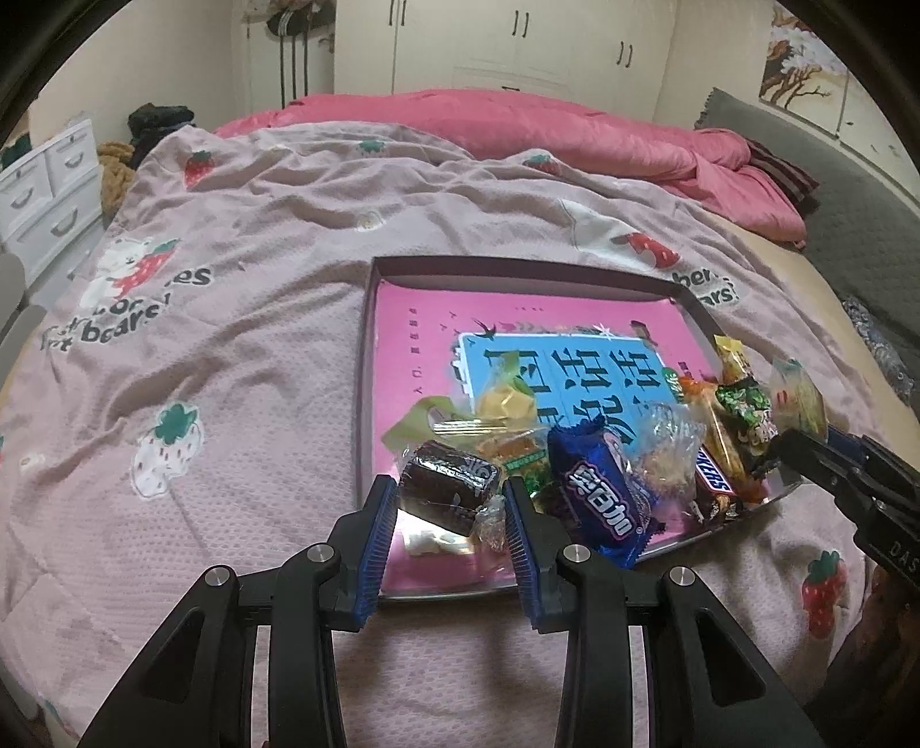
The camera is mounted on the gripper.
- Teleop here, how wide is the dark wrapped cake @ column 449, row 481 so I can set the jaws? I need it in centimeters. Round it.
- 3 cm
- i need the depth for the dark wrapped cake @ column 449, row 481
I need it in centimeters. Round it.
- 11 cm
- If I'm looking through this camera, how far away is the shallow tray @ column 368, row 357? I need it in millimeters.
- 205 mm
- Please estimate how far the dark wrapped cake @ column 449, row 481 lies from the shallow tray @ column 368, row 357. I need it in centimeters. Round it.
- 12 cm
